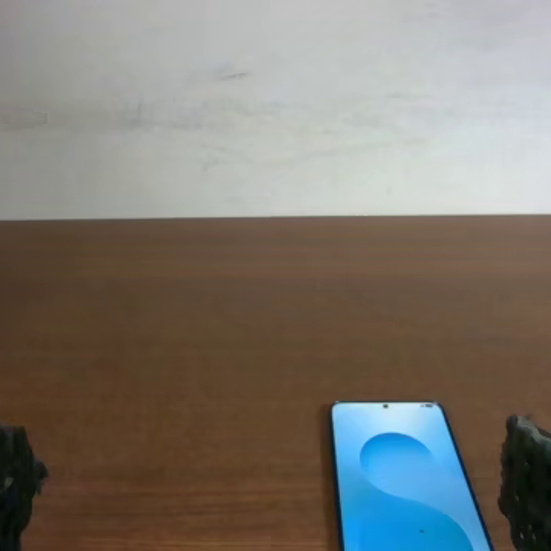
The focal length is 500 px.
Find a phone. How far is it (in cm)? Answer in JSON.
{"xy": [409, 507], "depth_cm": 26.5}
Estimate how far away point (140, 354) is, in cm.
39.5
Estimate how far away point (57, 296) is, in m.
0.474
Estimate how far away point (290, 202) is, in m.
0.616
